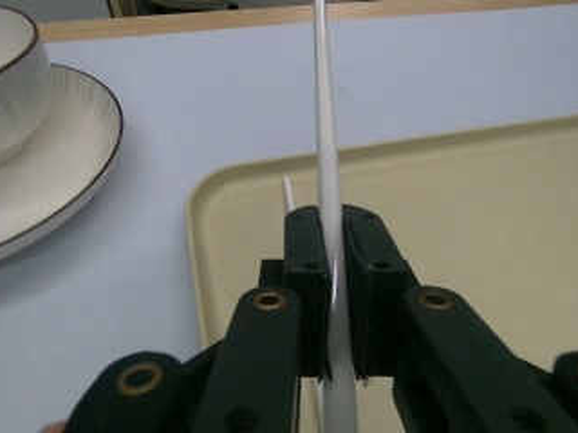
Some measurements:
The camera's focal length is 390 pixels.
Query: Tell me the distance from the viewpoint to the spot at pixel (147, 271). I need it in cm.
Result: 20.6 cm
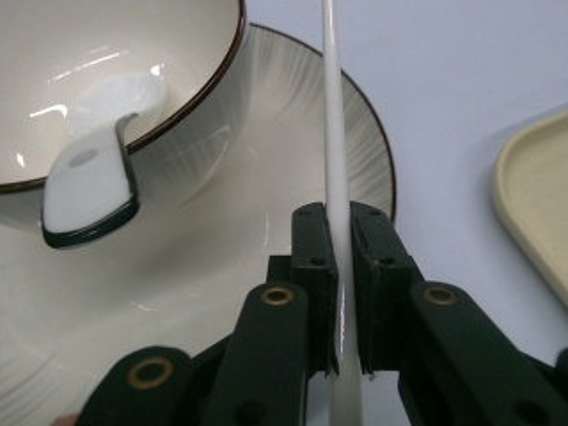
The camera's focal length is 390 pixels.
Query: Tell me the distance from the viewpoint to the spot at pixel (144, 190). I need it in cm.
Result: 10.8 cm
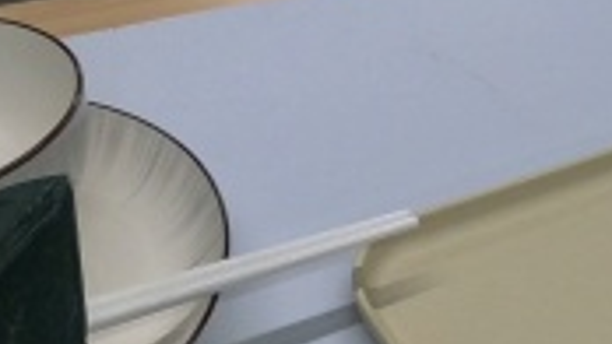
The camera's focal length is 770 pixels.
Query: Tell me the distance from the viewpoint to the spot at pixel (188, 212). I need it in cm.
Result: 28.4 cm
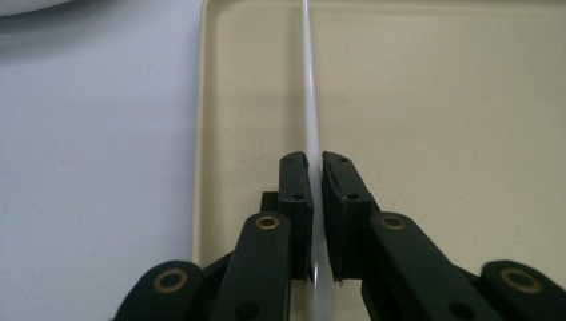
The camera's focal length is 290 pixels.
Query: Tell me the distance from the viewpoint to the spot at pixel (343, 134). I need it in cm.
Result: 13.4 cm
